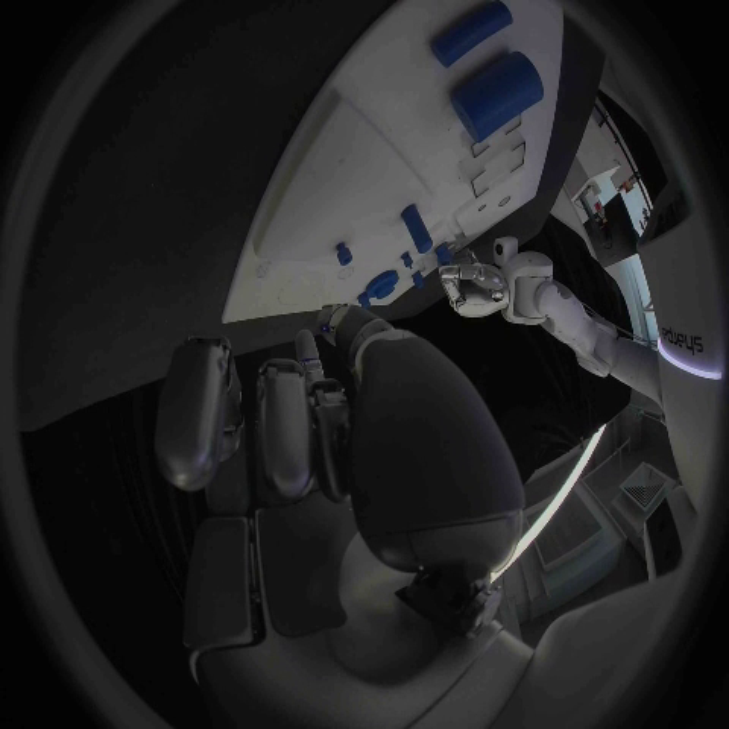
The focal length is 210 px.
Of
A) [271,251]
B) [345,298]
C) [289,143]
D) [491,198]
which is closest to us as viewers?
[289,143]

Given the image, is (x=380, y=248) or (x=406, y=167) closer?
(x=406, y=167)

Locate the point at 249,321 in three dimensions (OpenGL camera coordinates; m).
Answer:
(-0.158, 0.049, -0.272)

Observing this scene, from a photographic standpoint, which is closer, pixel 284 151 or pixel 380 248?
pixel 284 151

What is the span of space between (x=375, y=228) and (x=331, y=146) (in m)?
0.102

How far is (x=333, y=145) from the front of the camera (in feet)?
0.302

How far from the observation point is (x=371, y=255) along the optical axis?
247 millimetres

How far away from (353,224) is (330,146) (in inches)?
3.03

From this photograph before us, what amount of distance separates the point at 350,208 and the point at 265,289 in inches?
5.11

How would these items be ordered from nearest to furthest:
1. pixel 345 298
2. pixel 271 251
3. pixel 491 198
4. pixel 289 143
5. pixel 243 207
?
pixel 289 143 → pixel 243 207 → pixel 271 251 → pixel 491 198 → pixel 345 298

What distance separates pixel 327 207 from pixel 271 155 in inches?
2.04

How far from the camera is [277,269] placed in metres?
0.202

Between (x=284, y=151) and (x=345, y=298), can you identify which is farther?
(x=345, y=298)

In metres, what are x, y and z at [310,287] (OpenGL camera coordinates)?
(-0.066, 0.083, -0.270)

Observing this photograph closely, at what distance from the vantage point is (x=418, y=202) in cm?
17.2

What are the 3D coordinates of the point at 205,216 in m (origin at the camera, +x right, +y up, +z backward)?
(-0.109, 0.084, -0.107)

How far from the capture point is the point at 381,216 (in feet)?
0.571

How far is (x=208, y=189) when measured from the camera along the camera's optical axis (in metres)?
0.092

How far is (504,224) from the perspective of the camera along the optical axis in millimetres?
337

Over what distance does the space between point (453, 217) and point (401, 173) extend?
0.511ft

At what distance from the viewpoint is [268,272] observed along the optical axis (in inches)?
7.81

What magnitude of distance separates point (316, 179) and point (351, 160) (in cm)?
2.5

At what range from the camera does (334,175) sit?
0.113 metres
